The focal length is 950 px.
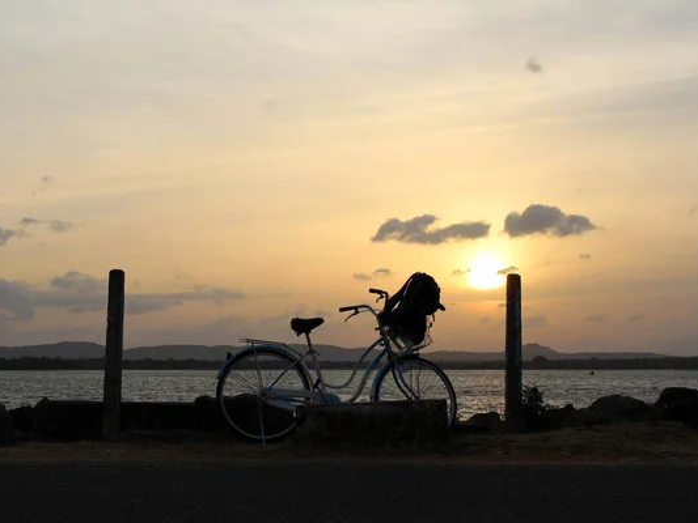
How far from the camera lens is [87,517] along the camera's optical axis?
630 centimetres

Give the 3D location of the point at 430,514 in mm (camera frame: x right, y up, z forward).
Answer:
(546, -1704, 6408)

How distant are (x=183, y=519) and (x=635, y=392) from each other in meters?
69.1

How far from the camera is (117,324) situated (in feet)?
40.4

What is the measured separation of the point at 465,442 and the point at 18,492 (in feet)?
17.4

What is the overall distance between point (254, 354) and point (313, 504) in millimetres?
4398

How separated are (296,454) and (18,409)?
21.6 feet

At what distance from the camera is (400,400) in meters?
10.6

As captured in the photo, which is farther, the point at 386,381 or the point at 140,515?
the point at 386,381

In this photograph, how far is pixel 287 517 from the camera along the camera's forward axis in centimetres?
631

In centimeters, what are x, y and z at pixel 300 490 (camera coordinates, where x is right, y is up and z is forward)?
(-36, -173, 718)

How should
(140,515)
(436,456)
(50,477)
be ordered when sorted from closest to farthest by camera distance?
(140,515) → (50,477) → (436,456)

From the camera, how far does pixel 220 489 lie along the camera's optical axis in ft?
23.8

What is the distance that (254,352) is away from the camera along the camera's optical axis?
10981mm

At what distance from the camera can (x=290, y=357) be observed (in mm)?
10966

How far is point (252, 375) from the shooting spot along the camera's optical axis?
11051 millimetres

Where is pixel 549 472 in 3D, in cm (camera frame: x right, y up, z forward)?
(166, -176, 792)

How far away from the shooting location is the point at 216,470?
324 inches

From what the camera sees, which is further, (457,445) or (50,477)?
(457,445)

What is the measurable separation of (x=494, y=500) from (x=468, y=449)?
3.53 m

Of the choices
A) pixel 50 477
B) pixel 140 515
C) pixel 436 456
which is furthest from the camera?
pixel 436 456

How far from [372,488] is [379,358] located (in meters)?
3.66
